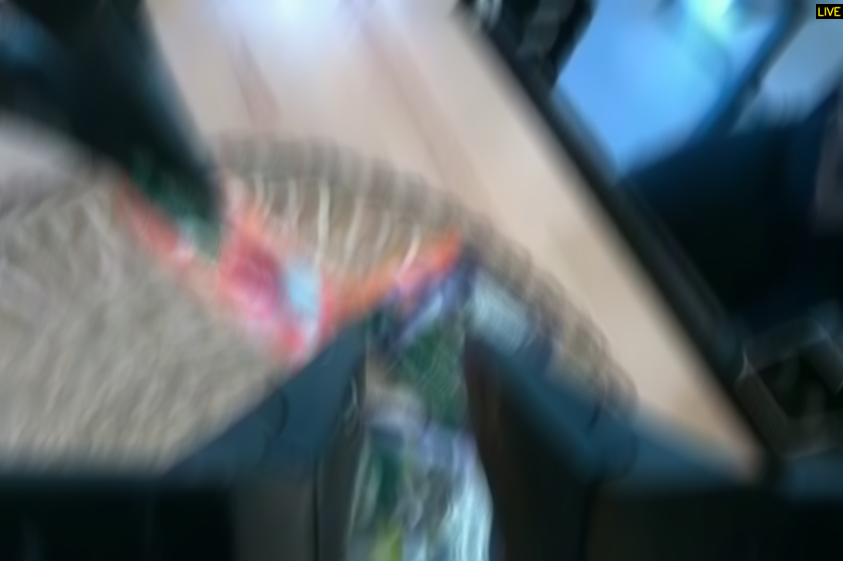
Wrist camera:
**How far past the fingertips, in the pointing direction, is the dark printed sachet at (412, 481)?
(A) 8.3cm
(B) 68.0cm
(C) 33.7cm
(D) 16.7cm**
A

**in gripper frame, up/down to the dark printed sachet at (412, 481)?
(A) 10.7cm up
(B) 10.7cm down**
B

